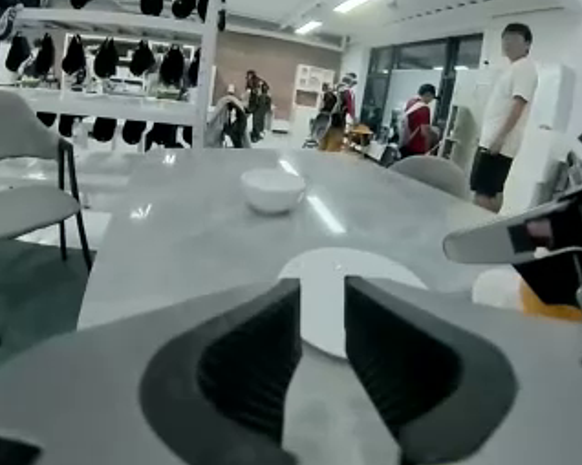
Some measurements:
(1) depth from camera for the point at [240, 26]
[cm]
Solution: 428.3
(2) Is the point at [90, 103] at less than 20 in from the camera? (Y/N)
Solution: N
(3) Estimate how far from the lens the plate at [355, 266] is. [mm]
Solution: 324
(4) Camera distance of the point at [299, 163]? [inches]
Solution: 28.6
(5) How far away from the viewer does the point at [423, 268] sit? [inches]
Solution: 13.3
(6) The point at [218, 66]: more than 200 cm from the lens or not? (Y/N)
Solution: Y
